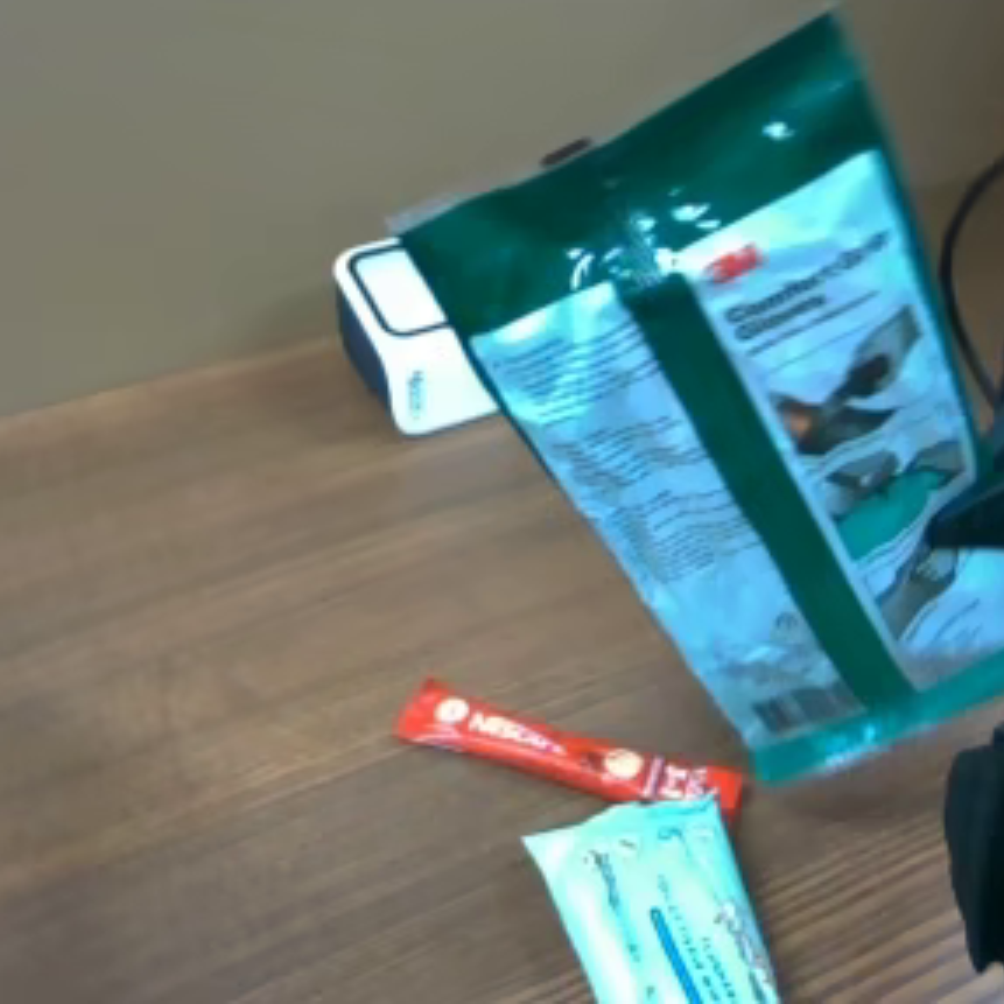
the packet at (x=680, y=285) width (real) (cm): 11.4
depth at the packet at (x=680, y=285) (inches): 11.8
